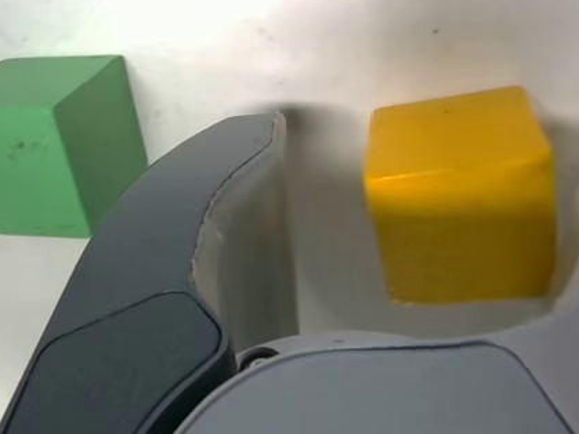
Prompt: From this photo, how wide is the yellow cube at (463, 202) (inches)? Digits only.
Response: 1.6

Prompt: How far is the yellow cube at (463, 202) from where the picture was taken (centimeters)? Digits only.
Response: 11.9

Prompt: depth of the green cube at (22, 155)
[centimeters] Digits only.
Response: 13.7

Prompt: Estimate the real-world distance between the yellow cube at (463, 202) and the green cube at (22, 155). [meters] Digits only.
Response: 0.108

